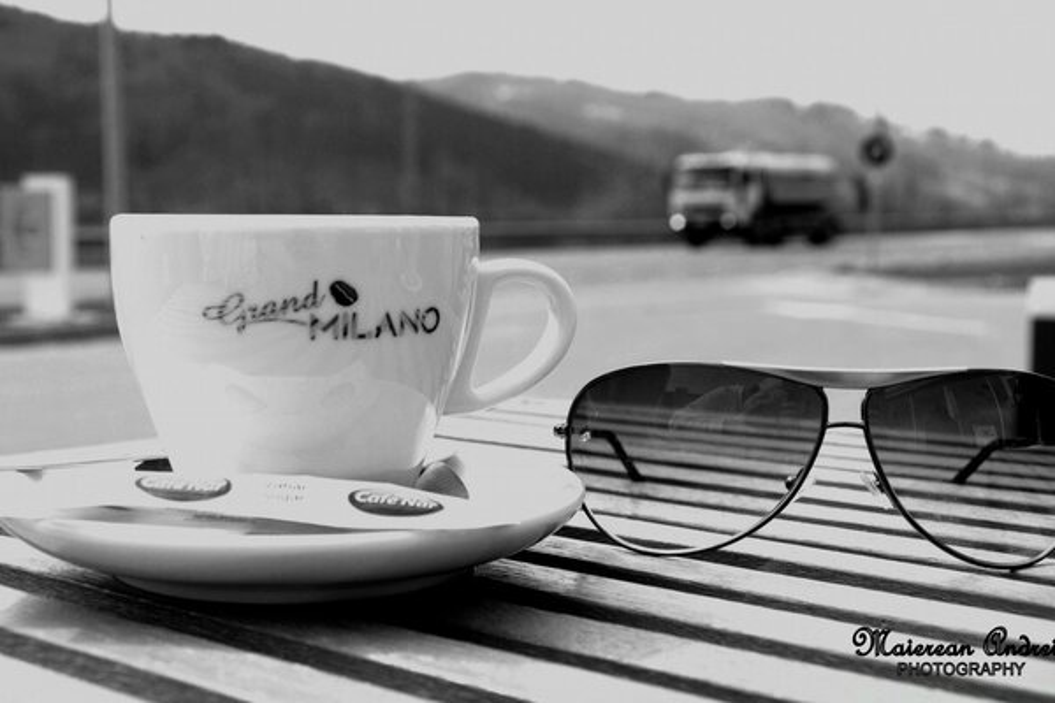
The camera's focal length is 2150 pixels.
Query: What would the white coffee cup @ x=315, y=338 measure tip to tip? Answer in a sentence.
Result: Measured end to end, the white coffee cup @ x=315, y=338 is approximately 10 centimetres.
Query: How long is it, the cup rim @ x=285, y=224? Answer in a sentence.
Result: The span of the cup rim @ x=285, y=224 along its longest direction is 9 centimetres.
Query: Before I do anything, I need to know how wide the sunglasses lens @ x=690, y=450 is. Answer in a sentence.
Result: To grasp the sunglasses lens @ x=690, y=450, the gripper must open about 7 centimetres.
